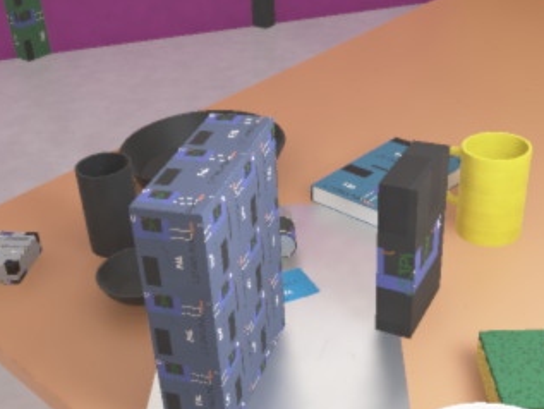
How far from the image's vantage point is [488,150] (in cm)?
95.5

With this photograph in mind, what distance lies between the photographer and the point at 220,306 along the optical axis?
2.057 ft

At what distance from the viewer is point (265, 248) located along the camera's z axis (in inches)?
28.69

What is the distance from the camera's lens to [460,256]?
92.4 centimetres

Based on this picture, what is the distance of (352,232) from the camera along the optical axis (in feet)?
3.21

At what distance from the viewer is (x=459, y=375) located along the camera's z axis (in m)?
0.75
